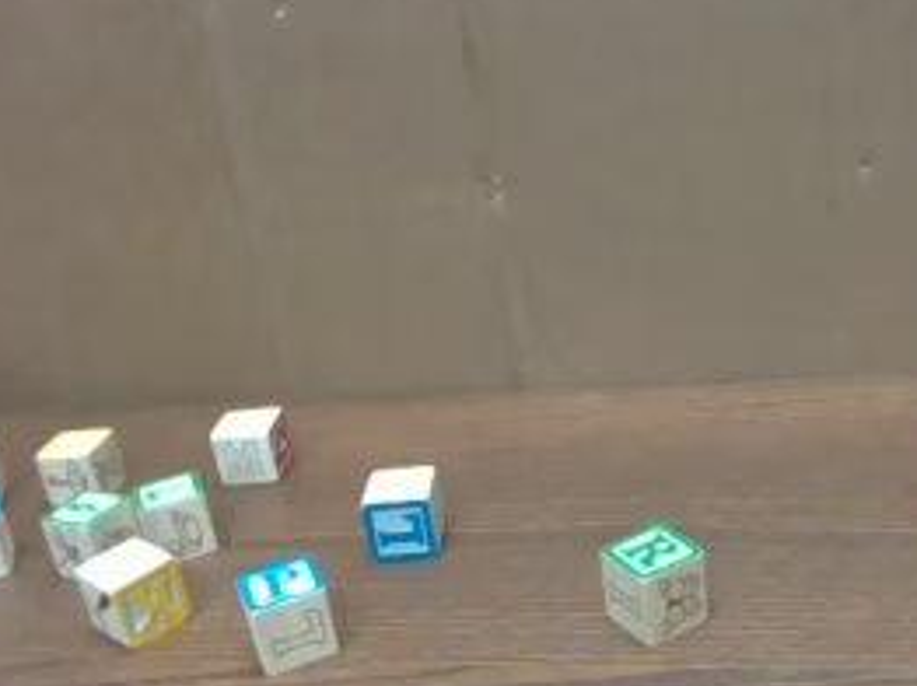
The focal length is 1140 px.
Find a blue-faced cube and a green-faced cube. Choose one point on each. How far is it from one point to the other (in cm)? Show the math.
Blue-faced cube: at (281, 589), depth ~ 43.4 cm
Green-faced cube: at (656, 561), depth ~ 42.0 cm
Offset across the image ~ 14.2 cm
Depth offset = 43.4 - 42.0 = 1.4 cm
Straight-line distance = sqrt(offset across the image**2 + depth offset**2) = sqrt(14.2**2 + 1.4**2) = 14.3 cm
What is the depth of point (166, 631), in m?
0.470
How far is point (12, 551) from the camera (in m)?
0.538
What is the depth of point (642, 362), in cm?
63.6
